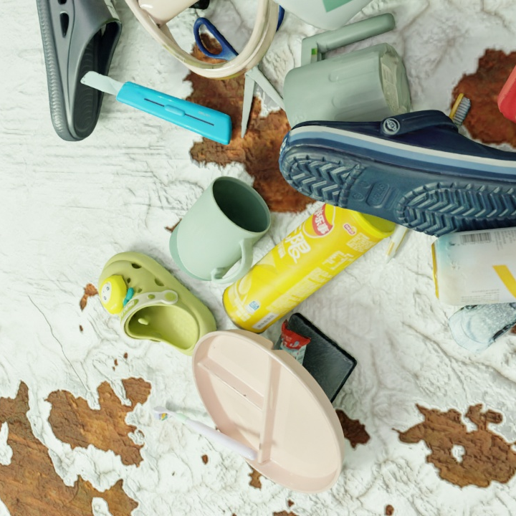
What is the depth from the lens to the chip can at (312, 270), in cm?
72.4
